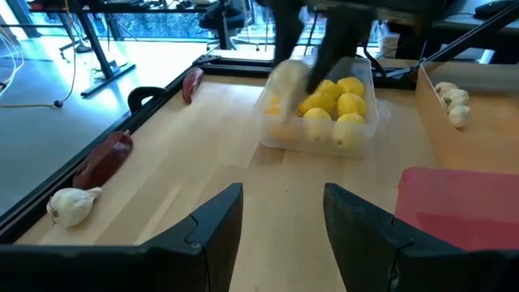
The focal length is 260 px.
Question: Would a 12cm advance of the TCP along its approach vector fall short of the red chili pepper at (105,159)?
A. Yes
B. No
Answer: A. Yes

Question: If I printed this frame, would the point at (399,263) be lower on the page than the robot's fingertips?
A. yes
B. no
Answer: A. yes

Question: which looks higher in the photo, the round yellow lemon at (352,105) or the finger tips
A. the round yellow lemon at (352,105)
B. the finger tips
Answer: A. the round yellow lemon at (352,105)

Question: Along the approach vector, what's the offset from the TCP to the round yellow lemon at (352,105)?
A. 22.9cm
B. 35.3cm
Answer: B. 35.3cm

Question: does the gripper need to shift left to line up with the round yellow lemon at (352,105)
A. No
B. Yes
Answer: A. No

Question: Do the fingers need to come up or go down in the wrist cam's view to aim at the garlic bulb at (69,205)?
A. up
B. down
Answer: B. down

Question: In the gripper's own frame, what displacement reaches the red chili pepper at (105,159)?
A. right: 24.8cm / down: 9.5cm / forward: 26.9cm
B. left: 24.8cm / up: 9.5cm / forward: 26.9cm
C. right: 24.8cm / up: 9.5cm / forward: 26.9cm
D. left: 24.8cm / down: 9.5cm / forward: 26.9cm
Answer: D. left: 24.8cm / down: 9.5cm / forward: 26.9cm

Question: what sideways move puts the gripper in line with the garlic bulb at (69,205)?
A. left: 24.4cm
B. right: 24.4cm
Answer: A. left: 24.4cm

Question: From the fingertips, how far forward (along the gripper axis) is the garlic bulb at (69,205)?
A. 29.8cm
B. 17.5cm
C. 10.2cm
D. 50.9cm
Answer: B. 17.5cm

